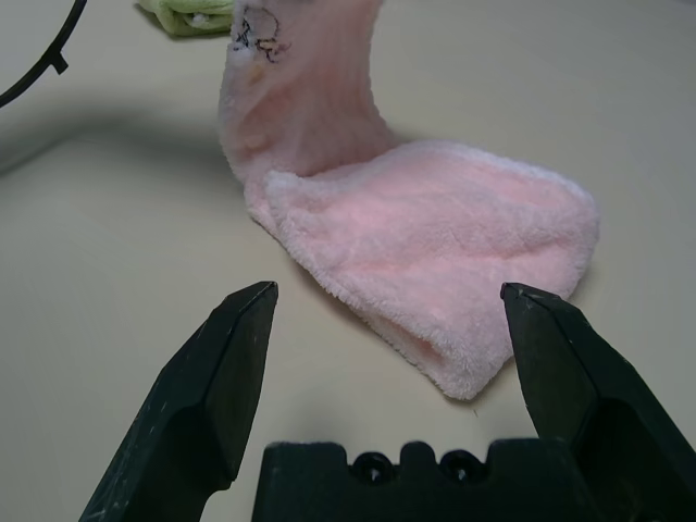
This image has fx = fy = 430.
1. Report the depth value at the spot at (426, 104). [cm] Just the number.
36.5
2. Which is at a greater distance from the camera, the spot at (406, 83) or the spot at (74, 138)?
spot at (406, 83)
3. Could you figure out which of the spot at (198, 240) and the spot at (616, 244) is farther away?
spot at (616, 244)
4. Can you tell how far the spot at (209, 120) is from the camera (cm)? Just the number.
31.1
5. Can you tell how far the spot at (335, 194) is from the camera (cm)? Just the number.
23.2
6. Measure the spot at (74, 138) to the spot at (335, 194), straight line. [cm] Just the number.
18.0
